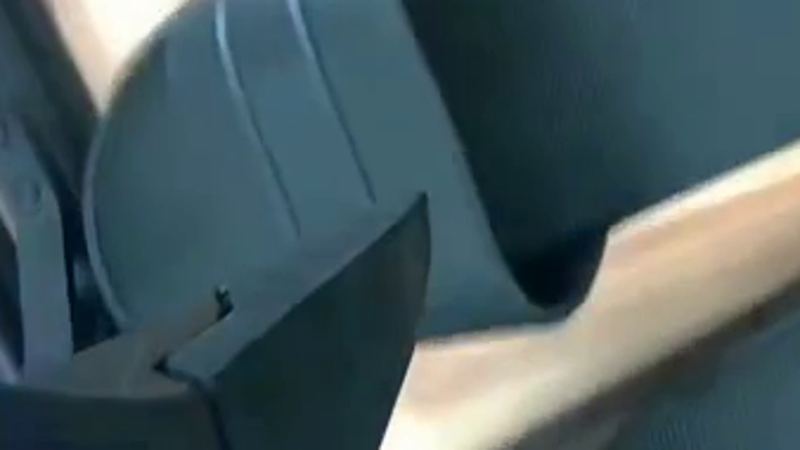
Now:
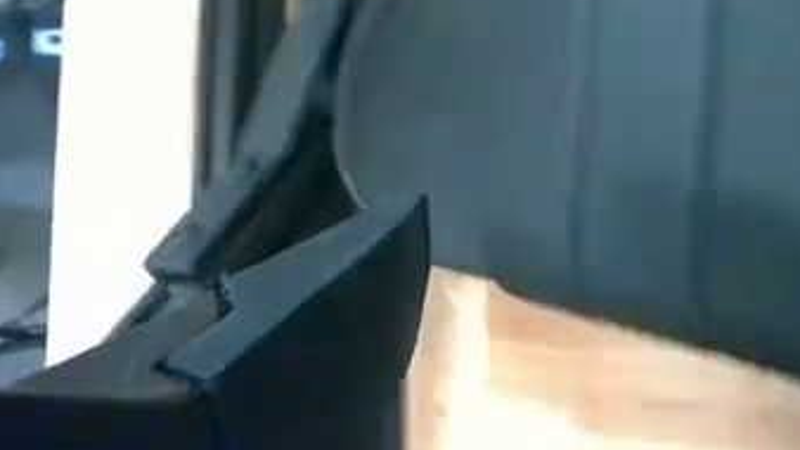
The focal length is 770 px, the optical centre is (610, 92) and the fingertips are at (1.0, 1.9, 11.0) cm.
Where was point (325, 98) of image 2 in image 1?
[81, 283]
